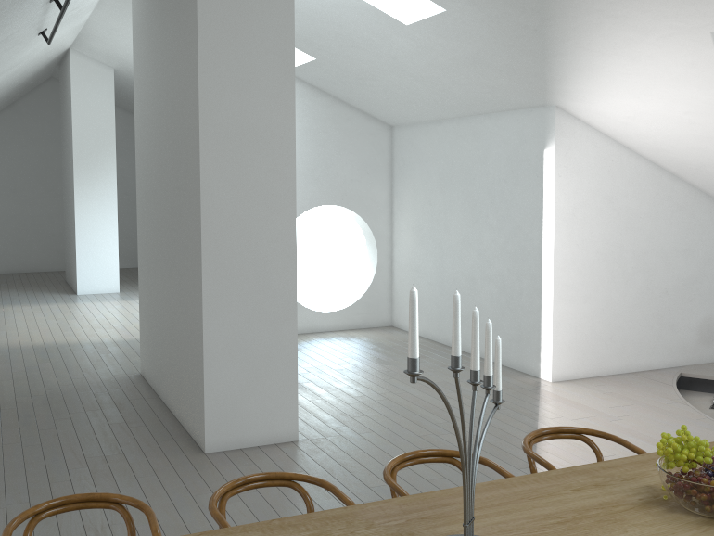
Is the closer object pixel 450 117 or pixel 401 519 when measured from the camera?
pixel 401 519

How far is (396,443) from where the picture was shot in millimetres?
6062

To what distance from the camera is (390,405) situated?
708cm

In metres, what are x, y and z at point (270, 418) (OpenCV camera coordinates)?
(-0.63, 1.10, 6.03)

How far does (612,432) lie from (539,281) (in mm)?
1999

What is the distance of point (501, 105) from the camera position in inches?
322

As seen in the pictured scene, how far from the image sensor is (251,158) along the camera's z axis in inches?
228

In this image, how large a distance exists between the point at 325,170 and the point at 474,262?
2427mm

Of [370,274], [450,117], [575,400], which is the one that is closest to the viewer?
[575,400]

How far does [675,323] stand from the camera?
27.8 ft

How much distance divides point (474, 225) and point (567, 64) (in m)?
2.68

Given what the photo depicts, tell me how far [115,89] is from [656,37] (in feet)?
40.5

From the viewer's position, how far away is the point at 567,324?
7.90 meters

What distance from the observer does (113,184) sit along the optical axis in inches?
552

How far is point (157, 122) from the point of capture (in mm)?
6954

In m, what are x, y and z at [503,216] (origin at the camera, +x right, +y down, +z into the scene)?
(1.50, -0.53, 8.47)

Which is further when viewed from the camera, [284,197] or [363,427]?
[363,427]

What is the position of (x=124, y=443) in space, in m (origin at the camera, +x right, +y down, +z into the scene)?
(-1.71, 1.29, 6.06)

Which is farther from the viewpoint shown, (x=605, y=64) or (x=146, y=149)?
(x=146, y=149)

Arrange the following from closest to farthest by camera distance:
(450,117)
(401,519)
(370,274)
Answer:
1. (401,519)
2. (450,117)
3. (370,274)

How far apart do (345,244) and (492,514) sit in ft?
50.3

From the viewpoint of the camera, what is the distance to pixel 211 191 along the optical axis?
18.6ft

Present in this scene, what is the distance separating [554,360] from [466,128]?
9.03 feet
